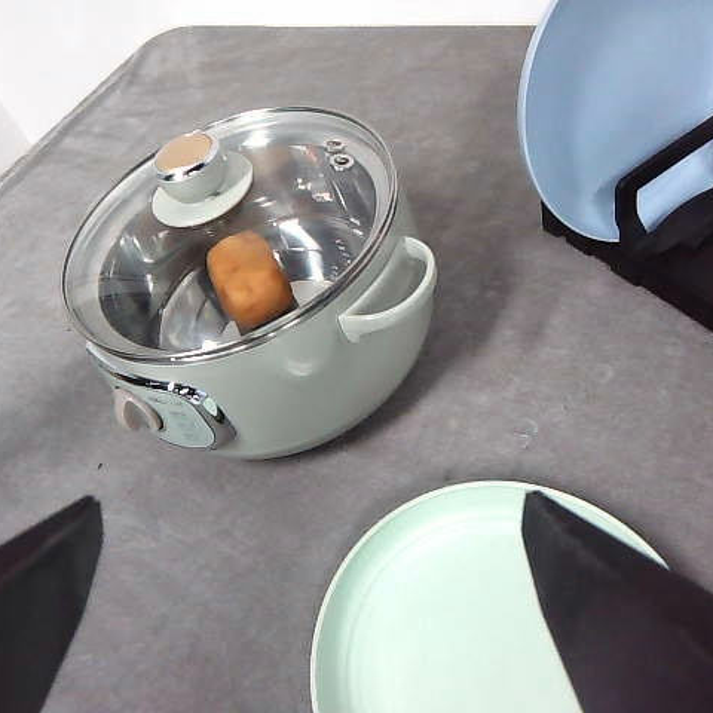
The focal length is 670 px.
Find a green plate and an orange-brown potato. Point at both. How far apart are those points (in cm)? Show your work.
Green plate: pixel (493, 617), depth ~ 37.3 cm
Orange-brown potato: pixel (250, 278), depth ~ 47.6 cm
Offset in the image plane ~ 24.6 cm
Depth offset = 47.6 - 37.3 = 10.3 cm
Total distance = sqrt(offset in the image plane**2 + depth offset**2) = sqrt(24.6**2 + 10.3**2) = 26.7 cm
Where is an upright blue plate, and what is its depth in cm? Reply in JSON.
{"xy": [642, 106], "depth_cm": 47.5}
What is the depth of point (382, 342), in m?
0.417
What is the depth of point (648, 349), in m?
0.452
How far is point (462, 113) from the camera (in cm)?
67.3
